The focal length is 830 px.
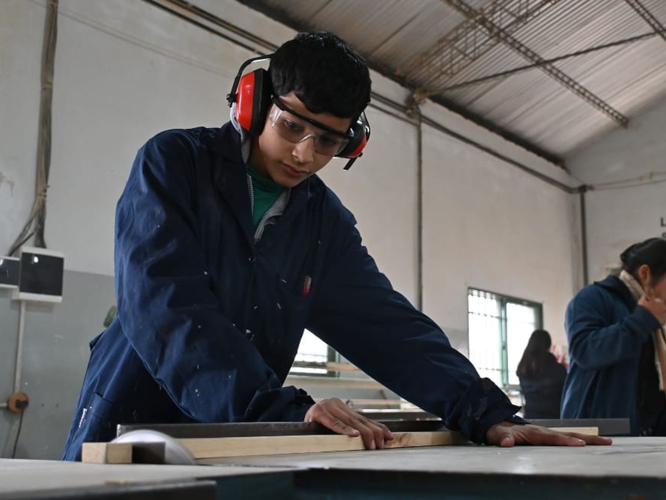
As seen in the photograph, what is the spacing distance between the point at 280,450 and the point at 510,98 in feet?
25.7

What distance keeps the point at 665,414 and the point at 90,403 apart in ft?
8.03

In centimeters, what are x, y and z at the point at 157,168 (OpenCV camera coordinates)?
(-31, -14, 147)

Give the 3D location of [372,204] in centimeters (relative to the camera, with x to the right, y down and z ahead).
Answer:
(33, -37, 686)

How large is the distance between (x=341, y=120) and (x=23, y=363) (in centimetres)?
329

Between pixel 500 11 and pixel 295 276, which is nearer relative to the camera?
pixel 295 276

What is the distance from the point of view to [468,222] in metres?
8.11

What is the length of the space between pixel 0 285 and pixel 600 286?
2896 mm

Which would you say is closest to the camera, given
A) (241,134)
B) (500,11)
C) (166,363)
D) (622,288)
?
(166,363)

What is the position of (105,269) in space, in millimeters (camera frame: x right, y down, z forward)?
(-1319, 114, 4805)

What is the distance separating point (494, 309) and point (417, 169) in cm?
189

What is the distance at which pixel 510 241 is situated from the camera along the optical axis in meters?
8.83

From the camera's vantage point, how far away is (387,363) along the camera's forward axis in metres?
1.74

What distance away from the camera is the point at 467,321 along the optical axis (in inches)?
309

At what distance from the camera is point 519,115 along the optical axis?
350 inches

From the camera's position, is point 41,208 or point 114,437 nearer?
point 114,437

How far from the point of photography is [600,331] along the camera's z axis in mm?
3029

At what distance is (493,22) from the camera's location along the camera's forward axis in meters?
7.01

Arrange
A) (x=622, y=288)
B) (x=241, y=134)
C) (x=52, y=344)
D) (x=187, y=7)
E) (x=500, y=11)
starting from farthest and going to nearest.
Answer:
(x=500, y=11)
(x=187, y=7)
(x=52, y=344)
(x=622, y=288)
(x=241, y=134)

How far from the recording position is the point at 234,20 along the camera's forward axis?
580 centimetres

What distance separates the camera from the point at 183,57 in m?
5.41

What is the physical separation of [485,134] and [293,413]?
769 centimetres

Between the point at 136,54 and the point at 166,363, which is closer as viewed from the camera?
the point at 166,363
